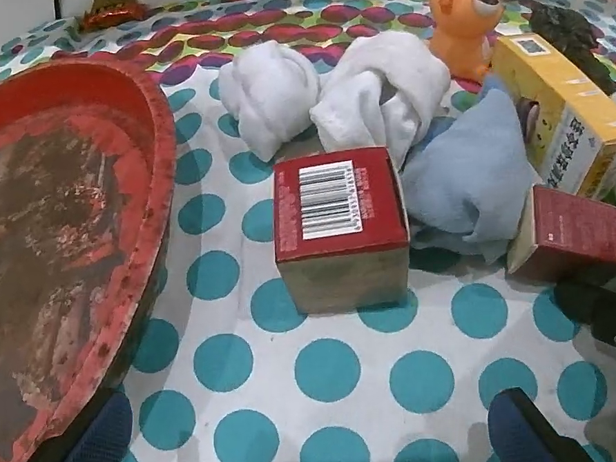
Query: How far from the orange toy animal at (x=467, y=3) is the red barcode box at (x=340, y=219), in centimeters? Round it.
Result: Estimated: 16 centimeters.
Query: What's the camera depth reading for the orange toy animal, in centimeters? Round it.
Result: 19 centimeters, roughly.
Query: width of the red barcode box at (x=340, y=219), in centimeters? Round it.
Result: Roughly 4 centimeters.
